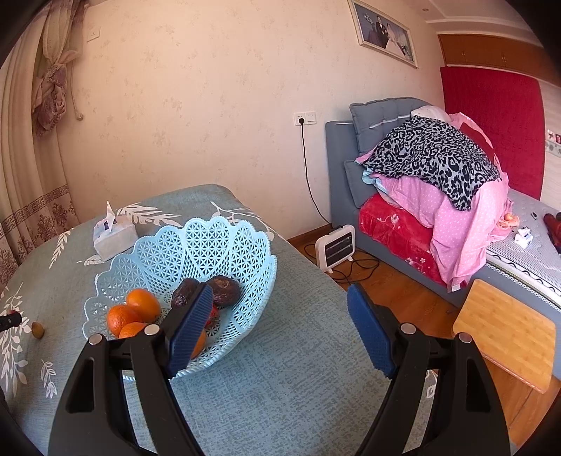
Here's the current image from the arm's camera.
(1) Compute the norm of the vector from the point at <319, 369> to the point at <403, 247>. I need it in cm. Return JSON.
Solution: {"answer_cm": 116}
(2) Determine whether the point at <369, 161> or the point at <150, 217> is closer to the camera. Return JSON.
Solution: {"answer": "point at <150, 217>"}
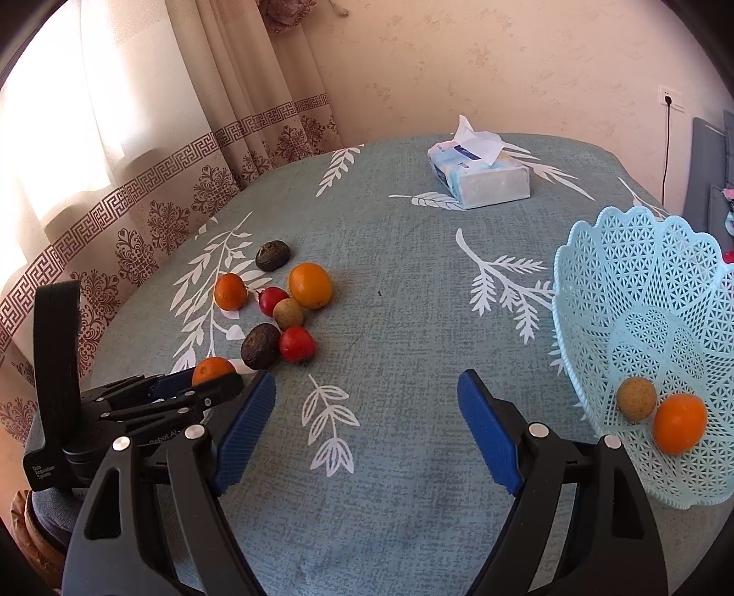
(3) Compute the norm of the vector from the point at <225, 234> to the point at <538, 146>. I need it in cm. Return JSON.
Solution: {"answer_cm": 54}
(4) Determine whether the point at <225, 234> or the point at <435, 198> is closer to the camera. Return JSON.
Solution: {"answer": "point at <435, 198>"}
